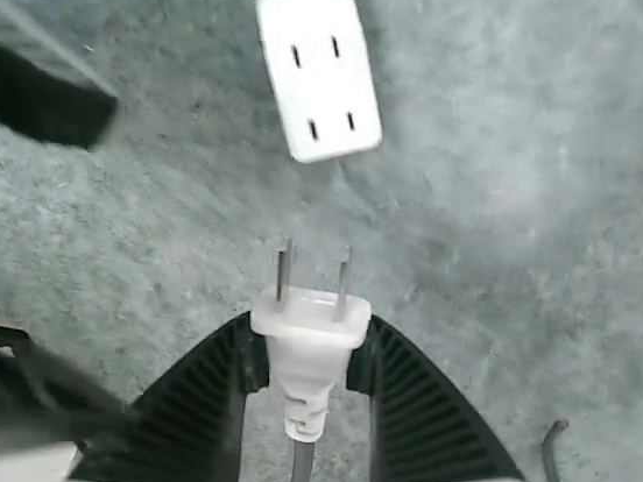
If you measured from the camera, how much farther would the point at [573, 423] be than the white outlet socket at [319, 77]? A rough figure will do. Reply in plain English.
Looks like 8 centimeters.
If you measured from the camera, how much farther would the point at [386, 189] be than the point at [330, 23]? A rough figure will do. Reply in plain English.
Looks like 4 centimeters.
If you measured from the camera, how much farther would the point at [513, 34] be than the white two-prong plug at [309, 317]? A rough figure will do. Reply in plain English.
Looks like 4 centimeters.
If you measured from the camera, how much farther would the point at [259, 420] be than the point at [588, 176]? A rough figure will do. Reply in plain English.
Looks like 4 centimeters.
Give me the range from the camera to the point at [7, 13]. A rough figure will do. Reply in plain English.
Close to 11 centimeters.
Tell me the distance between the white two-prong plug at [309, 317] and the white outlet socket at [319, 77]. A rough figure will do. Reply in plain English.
Around 8 centimeters, point to point.
